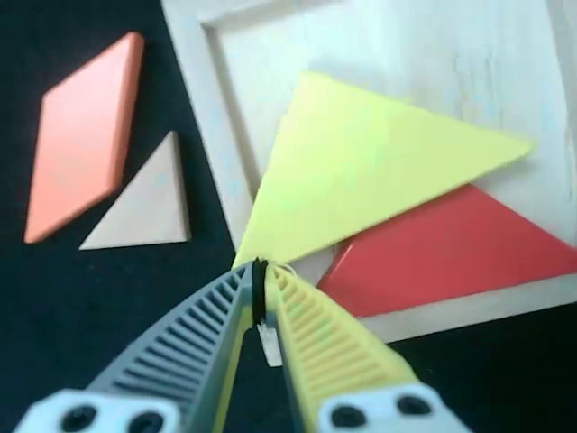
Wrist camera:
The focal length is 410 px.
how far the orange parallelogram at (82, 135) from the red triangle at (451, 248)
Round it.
12 cm
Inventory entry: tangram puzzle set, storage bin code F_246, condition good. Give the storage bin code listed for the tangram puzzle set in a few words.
Bin code F_246
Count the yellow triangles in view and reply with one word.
One
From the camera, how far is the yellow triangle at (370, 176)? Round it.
12 cm
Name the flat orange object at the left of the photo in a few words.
A parallelogram-shaped puzzle piece
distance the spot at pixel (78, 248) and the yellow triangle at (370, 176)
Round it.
10 cm
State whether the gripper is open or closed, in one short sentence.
The gripper is closed.
